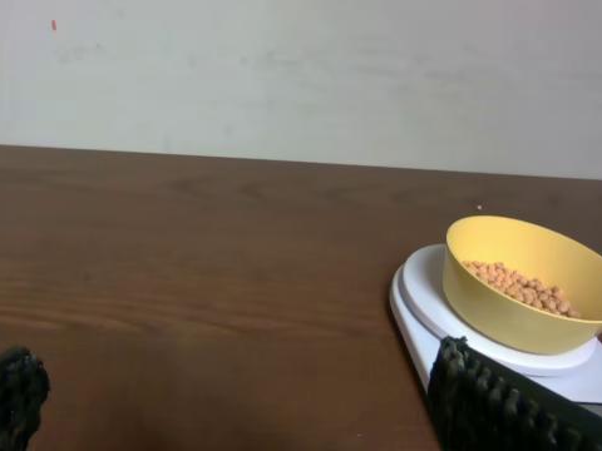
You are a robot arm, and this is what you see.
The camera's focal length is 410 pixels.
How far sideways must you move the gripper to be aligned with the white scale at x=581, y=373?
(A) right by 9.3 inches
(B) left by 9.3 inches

(A)

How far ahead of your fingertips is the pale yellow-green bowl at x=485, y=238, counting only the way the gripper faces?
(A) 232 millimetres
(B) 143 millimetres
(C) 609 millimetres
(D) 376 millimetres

(A)

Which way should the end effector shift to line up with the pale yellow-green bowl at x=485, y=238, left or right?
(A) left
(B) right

(B)

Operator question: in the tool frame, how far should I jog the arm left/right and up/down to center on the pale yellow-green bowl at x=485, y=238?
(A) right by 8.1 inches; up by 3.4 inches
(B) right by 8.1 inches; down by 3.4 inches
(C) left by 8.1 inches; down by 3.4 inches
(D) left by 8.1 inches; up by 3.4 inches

(B)

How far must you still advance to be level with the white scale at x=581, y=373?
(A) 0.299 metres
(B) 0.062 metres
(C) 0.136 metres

(C)

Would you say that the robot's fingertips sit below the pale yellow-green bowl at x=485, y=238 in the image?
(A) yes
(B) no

(A)

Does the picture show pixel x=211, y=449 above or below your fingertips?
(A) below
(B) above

(A)

